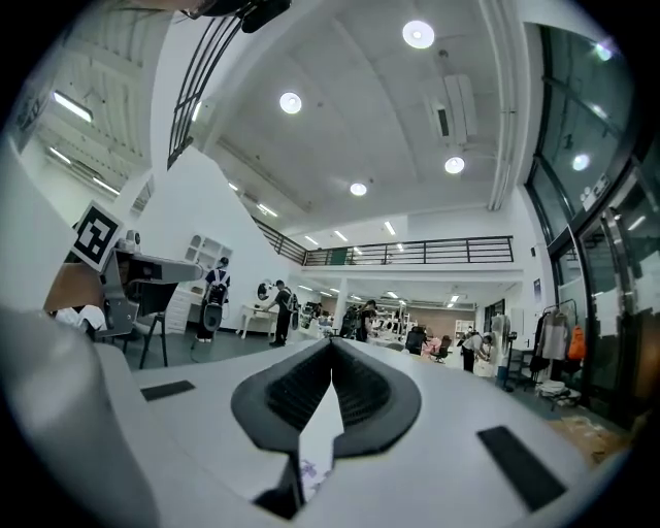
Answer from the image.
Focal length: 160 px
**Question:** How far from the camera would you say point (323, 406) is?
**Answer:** ~55.2 centimeters

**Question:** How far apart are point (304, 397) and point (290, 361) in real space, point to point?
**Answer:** ~2.9 centimeters

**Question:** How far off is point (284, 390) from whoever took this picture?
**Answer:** ~6.5 centimeters

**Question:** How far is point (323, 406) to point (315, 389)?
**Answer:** ~71.8 centimeters

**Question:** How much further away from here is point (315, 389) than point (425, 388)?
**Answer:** ~4.1 centimeters

